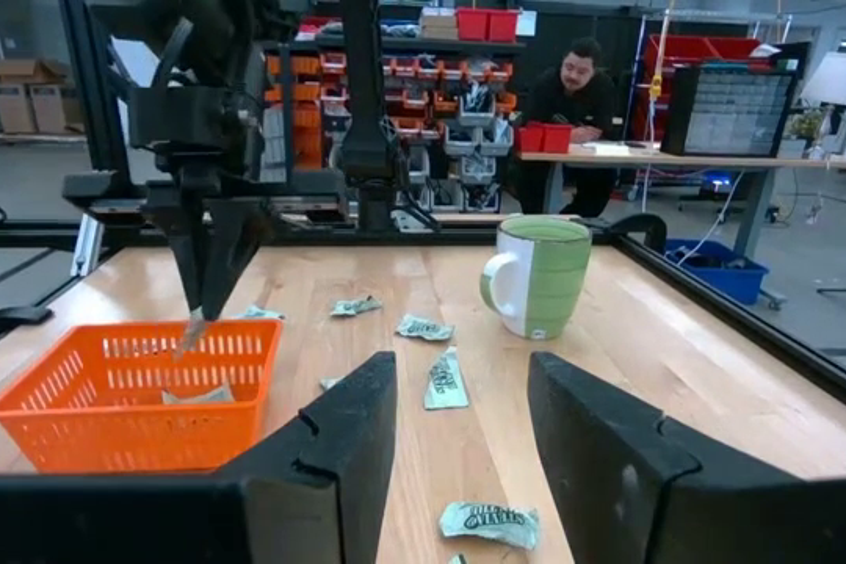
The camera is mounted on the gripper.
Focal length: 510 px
<question>Suppose the picture were reflected as in a mirror. Where would the gripper sit relative to the pale green cup at (536, 268), right or left?
1: left 2: right</question>
<answer>2: right</answer>
<question>When the orange tray at (83, 415) is dragged toward the photo's centre, which side of it leads, left or right?
1: right 2: left</question>
<answer>1: right</answer>
<question>The orange tray at (83, 415) lands on which side, right or left, if the image is flipped top-to-bottom?
1: left 2: right</question>
<answer>1: left</answer>
